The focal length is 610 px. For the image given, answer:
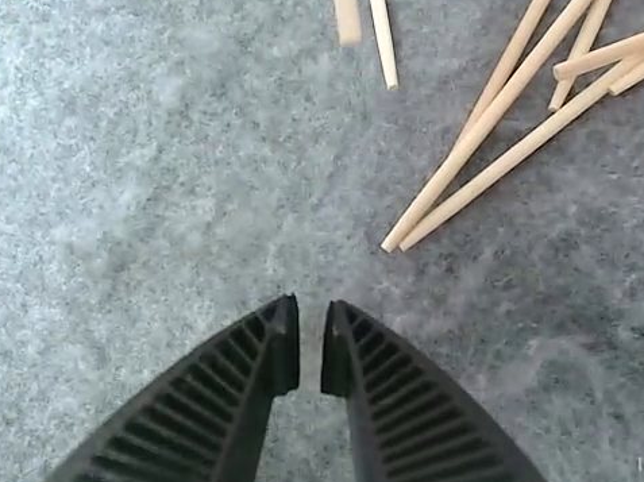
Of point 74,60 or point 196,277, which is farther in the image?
point 74,60

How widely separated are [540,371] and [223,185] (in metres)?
0.14

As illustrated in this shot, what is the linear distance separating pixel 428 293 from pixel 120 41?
186mm

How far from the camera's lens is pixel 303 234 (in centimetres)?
23.5

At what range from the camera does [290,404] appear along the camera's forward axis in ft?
0.73

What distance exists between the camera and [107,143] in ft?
0.90

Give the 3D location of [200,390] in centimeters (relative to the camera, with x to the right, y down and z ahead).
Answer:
(-2.0, 2.5, 10.4)

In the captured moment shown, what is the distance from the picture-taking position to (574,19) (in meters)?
0.22

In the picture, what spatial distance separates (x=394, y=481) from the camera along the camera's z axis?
8.7 centimetres

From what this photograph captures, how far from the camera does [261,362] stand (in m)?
0.12

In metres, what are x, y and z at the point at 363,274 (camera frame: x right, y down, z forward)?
(0.015, 0.012, 0.224)

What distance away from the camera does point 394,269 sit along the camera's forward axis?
22.1 centimetres

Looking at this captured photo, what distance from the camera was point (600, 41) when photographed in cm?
22.0

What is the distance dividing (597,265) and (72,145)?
0.23m

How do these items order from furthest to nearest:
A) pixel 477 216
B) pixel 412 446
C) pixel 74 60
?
pixel 74 60, pixel 477 216, pixel 412 446

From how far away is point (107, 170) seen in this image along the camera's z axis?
0.27m

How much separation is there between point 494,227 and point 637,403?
0.07 metres

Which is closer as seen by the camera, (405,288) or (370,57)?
(405,288)

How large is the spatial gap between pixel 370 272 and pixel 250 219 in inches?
2.14

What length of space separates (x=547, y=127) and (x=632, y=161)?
1.19 inches

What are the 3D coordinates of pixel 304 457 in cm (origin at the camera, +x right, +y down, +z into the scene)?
(-0.6, 7.5, 21.6)

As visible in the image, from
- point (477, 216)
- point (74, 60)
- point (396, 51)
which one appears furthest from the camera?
point (74, 60)

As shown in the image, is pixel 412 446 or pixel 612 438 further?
pixel 612 438
